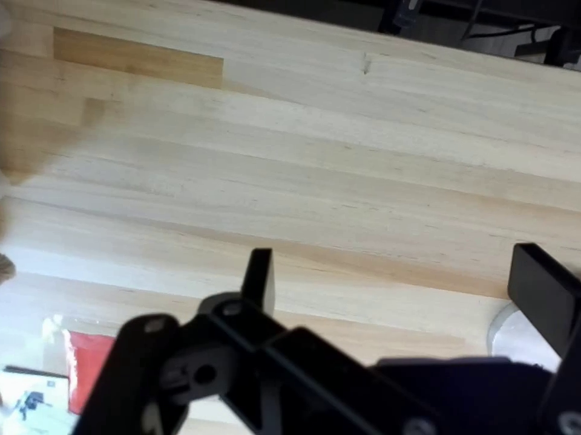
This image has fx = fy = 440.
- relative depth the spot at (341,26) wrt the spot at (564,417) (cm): 40.3
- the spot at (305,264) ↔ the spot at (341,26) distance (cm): 28.3
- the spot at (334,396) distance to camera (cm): 7.9
